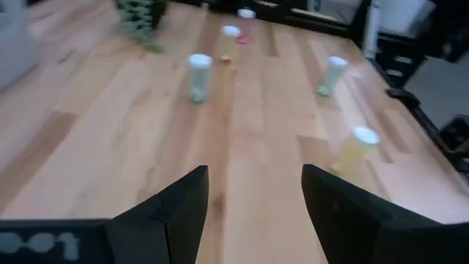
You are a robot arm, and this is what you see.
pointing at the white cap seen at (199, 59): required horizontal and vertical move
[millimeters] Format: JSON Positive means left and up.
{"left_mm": 56, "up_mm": 42}
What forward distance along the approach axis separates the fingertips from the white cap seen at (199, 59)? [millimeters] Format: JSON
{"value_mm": 210}
